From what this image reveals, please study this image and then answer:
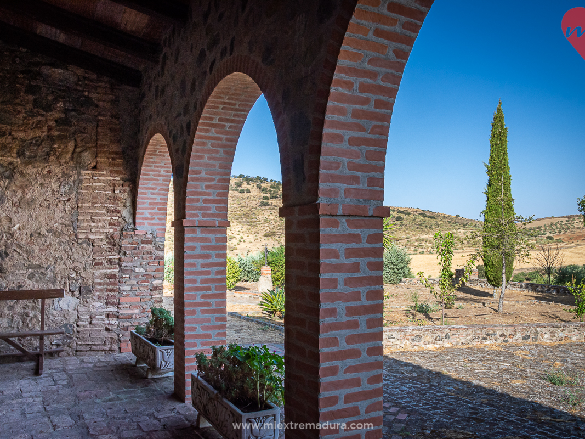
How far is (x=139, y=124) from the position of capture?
642cm

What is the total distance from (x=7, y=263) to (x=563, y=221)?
153 feet

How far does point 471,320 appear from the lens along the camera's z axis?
9143 millimetres

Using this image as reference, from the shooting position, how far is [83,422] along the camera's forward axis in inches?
144

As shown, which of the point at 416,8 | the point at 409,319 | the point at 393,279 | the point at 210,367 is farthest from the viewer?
the point at 393,279

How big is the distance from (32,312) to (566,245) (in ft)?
120

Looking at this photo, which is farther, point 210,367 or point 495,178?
point 495,178

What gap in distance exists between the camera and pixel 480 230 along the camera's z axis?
42.7 ft

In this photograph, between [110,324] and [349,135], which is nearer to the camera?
[349,135]

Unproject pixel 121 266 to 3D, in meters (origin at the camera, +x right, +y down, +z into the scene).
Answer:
(-2.53, 0.70, 6.35)

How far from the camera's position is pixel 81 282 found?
615 centimetres

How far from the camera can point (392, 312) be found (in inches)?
397

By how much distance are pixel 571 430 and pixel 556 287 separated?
12.8 meters

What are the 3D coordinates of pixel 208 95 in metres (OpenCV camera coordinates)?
(-0.70, -1.03, 3.55)

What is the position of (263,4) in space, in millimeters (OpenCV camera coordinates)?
(-182, -1386, 2741)

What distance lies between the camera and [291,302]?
2.20m

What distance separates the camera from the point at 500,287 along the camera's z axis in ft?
49.4

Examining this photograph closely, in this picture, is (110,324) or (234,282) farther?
(234,282)

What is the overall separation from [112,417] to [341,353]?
2.78m

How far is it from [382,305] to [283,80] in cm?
136

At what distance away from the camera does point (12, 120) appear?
19.4ft

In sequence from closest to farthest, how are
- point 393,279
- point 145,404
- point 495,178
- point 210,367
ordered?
point 210,367 → point 145,404 → point 495,178 → point 393,279

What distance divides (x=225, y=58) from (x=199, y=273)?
190 centimetres
